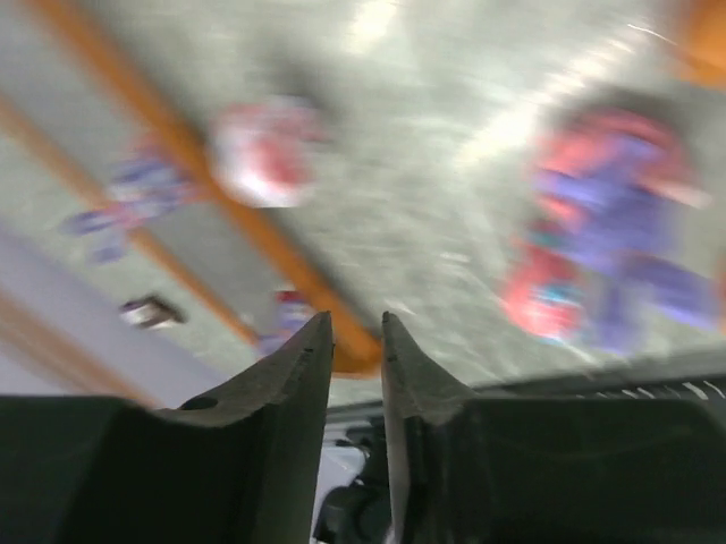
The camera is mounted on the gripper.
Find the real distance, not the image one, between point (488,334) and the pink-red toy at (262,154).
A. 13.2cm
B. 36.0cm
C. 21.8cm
C

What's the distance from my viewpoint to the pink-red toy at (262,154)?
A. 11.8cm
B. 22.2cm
B

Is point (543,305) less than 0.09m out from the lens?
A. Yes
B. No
B

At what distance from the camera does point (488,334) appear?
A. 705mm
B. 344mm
B

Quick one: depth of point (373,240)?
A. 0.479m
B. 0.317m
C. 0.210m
B

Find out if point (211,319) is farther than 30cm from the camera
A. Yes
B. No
A

